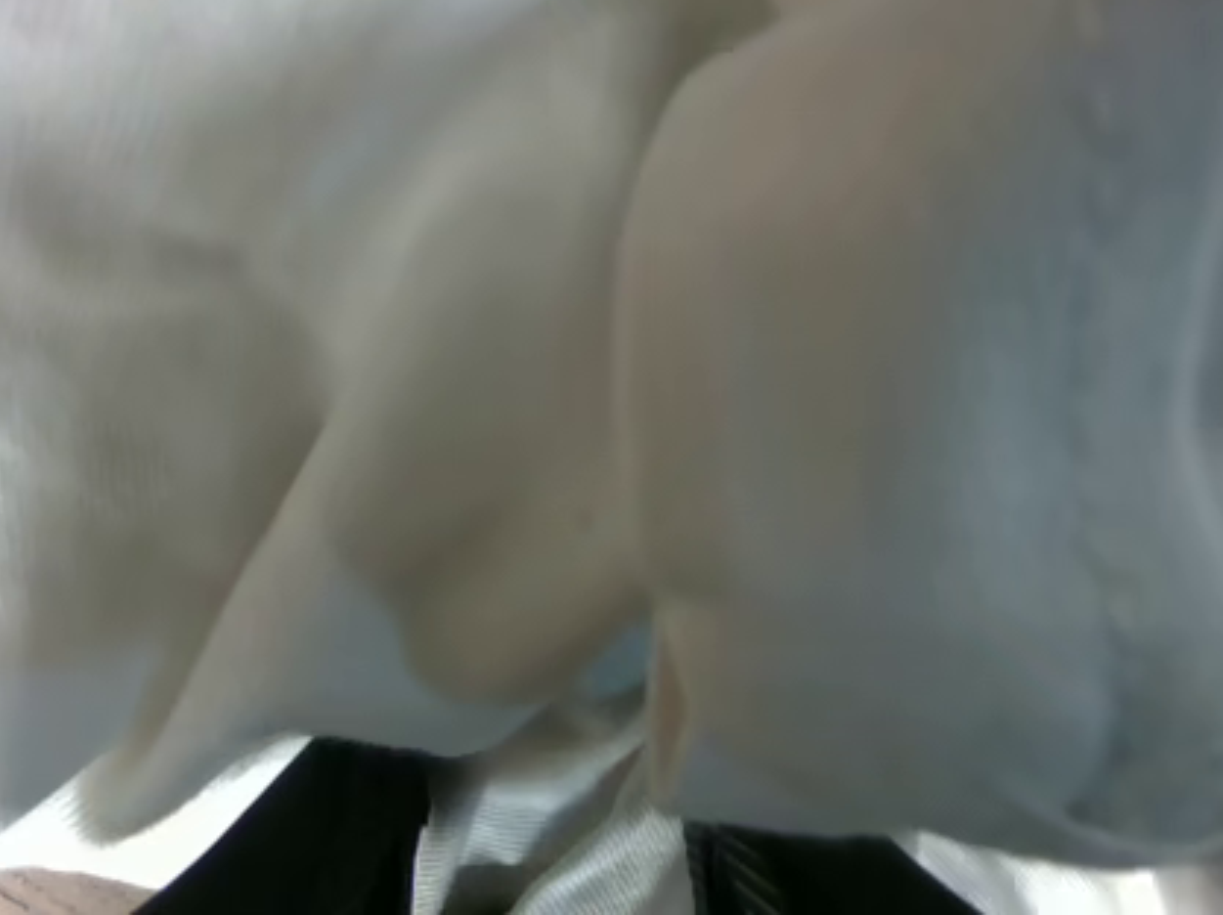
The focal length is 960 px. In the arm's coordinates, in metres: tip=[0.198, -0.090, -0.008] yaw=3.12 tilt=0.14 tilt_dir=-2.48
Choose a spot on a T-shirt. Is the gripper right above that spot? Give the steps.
T-shirt: pixel (195, 300)
Spot straight below the gripper: (541, 725)
Error right in the image ≈ -0.029 m
Error up in the image ≈ 0.043 m
Image right, in the arm's axes = (cos(yaw), sin(yaw)) = (cos(3.12), sin(3.12)) = (-1.000, 0.022)
Image up, in the arm's axes = (-sin(yaw), cos(yaw)) = (-0.022, -1.000)
Move = error right · image right + error up · image up = -0.029 · (-1.000, 0.022) + 0.043 · (-0.022, -1.000) = (0.028, -0.044) m
Target = tip + move = (0.198, -0.090) + (0.028, -0.044) = (0.226, -0.134) m
Length of the move = √(0.028² + (-0.044)²) = 0.052 m
Lined up (within 0.02 m)? 0.052 ≥ 0.02, so no
